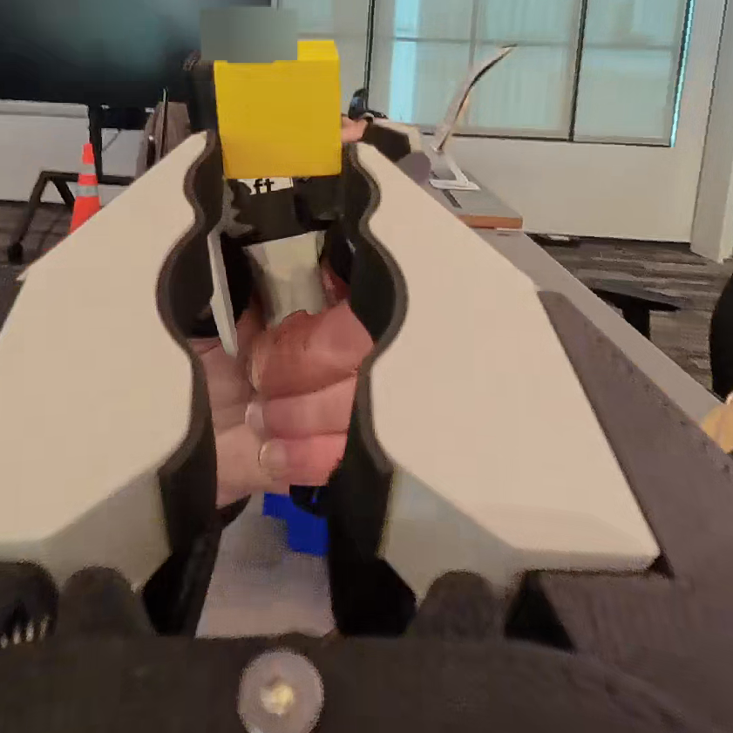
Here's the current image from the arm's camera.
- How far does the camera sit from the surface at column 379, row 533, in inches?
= 3.1
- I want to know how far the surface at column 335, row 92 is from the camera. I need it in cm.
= 13.1
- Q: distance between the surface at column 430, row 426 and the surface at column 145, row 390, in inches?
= 1.2
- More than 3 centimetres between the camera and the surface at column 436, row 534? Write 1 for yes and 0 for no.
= 1
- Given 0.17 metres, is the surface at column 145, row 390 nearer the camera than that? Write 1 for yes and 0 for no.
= 1
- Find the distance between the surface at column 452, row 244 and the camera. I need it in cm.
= 10.2
